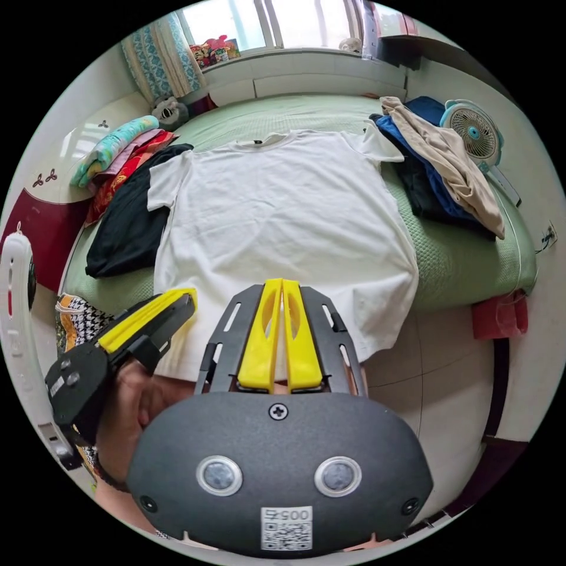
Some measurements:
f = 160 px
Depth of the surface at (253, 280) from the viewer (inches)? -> 10.3 inches.
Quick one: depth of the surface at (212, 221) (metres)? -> 0.313 metres.
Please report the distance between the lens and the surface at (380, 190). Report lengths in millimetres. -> 270 millimetres.
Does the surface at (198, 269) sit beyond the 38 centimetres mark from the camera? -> No.
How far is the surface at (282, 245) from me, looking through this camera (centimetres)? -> 26.6 centimetres.
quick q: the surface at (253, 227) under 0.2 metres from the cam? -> No.
